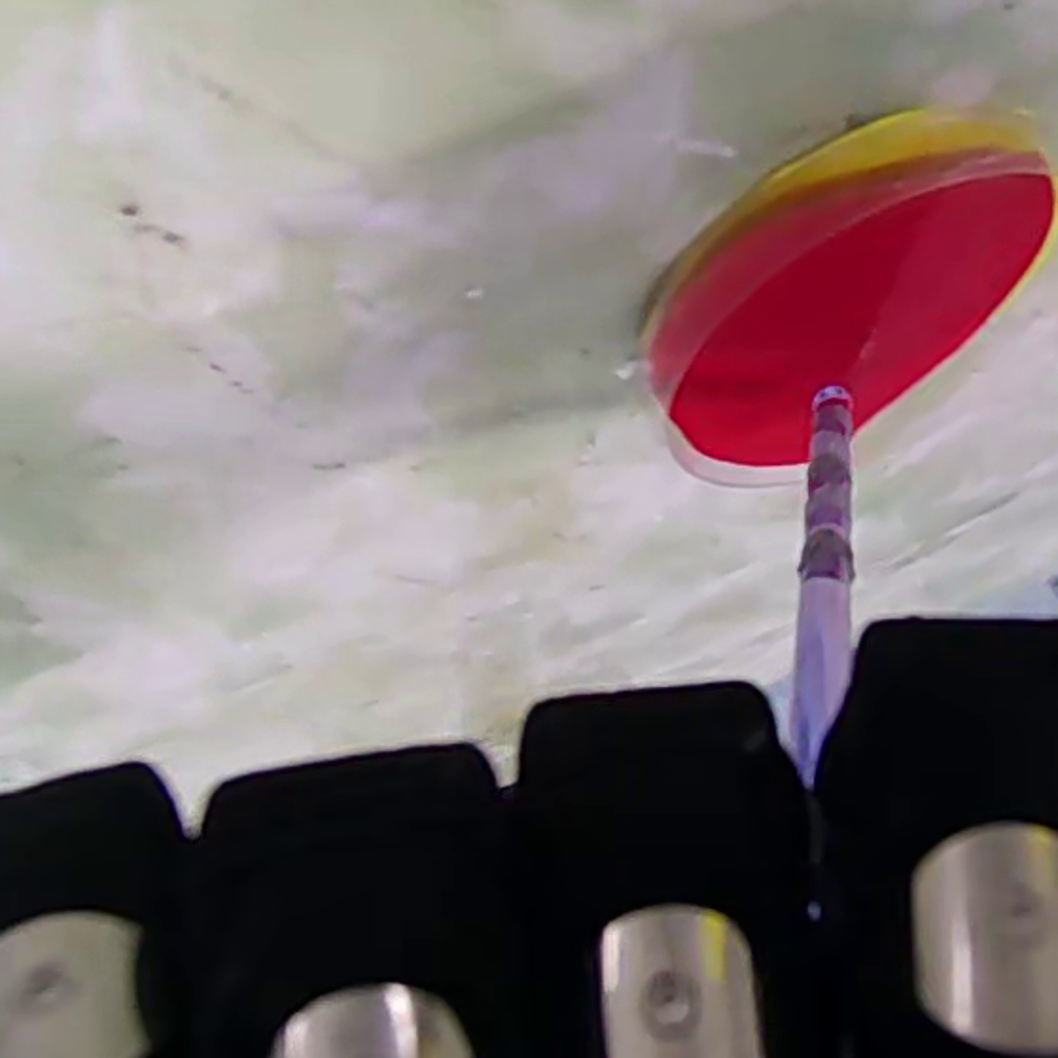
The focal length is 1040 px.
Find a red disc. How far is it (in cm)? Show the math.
Pixel: (848, 294)
Edge pixels: (669, 412), (1047, 174)
Apparent span = √((1047 − 669)² + (412 − 174)²) = 447 px
True span ≈ 7.4 cm
Depth = focal length × true span / apparent span = 1040 × 7.4 / 447 = 17.2 cm
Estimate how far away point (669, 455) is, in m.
0.226
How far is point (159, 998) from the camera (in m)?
0.083
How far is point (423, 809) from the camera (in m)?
0.088
